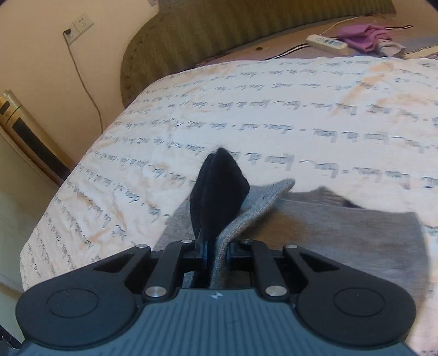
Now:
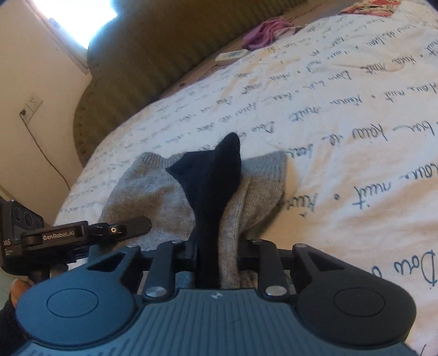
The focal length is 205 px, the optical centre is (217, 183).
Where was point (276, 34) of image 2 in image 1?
[380, 43]
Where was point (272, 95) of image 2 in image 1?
[403, 135]
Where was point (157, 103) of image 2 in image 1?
[239, 63]
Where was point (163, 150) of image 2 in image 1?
[261, 135]
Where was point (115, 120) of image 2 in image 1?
[173, 62]
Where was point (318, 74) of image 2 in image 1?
out of view
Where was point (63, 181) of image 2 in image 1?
[96, 113]
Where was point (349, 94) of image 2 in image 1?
out of view
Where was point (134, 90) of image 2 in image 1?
[204, 37]
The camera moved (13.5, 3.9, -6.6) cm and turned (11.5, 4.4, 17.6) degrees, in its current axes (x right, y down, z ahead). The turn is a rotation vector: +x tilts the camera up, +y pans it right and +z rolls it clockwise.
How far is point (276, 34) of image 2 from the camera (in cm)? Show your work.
Match in image 1: (380, 43)
Lens distortion: too large to triangulate
Depth by eye ≈ 58.1 cm
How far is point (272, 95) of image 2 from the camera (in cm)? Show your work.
Match in image 1: (403, 135)
Lens distortion: too large to triangulate
Depth by eye ≈ 29.4 cm
